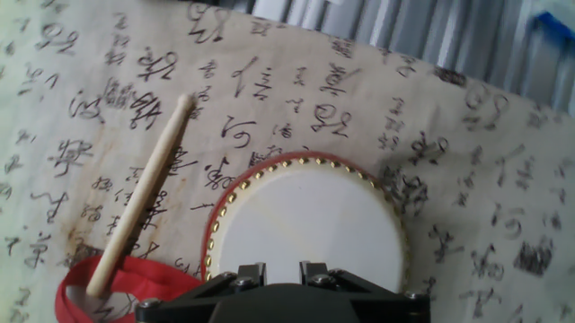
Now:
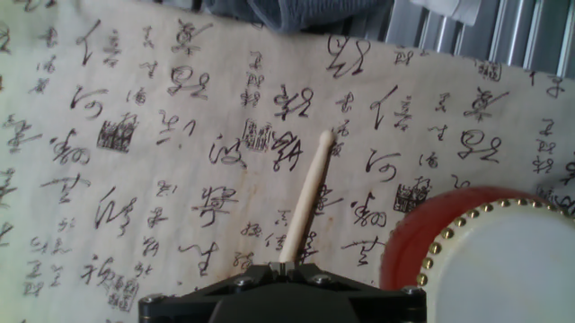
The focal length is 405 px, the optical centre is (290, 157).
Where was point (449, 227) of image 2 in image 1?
[249, 179]
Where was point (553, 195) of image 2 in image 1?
[402, 174]
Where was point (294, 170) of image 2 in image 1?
[150, 129]
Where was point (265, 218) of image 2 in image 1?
[117, 174]
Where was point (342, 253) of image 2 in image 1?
[191, 214]
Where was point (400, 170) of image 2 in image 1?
[254, 137]
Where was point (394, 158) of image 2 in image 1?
[249, 126]
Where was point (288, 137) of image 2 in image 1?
[149, 98]
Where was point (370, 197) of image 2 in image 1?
[224, 162]
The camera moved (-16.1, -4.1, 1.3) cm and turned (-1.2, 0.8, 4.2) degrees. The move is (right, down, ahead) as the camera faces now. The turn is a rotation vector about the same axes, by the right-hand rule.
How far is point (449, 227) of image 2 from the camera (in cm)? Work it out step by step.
In image 1: (249, 179)
Lens distortion: small
Corrected for the turn = (249, 179) rotated by (1.2, -0.8, -4.2) degrees = (245, 174)
Shift in x = 245 − 449 = -204 px
Pixels from centre = 245 − 290 = -45 px
Depth = (focal length × move right − pixels from centre × move ahead) ÷ shift = (405 × (-16.1) − (-45) × 1.3) ÷ (-204) = (-6520.5 − (-58.5)) ÷ (-204) = -6462 ÷ (-204) = 31.7 cm
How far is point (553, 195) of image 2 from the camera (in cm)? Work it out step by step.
In image 1: (402, 174)
Lens distortion: small
Corrected for the turn = (402, 174) rotated by (1.2, -0.8, -4.2) degrees = (397, 157)
Shift in x = 397 − 553 = -156 px
Pixels from centre = 397 − 290 = 107 px
Depth = (focal length × move right − pixels from centre × move ahead) ÷ shift = (405 × (-16.1) − 107 × 1.3) ÷ (-156) = (-6520.5 − 139.1) ÷ (-156) = -6659.6 ÷ (-156) = 42.7 cm
